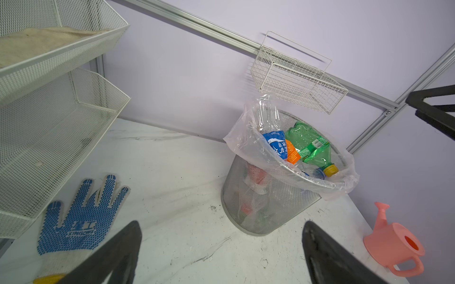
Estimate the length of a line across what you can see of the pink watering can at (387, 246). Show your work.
Physical size ≈ 14.5 cm
Endpoints: (374, 258), (408, 229)
Size in pixels = √((408 − 374)² + (258 − 229)²) = 45 px
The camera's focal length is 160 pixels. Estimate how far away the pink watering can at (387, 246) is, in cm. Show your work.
Distance = focal length × physical size ÷ size in pixels = 160 × 14.5 ÷ 45 = 51.6 cm
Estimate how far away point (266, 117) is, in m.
0.402
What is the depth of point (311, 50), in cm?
55.9
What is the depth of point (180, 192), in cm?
50.0
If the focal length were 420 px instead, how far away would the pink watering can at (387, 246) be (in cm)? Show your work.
Distance = focal length × physical size ÷ size in pixels = 420 × 14.5 ÷ 45 = 135.3 cm
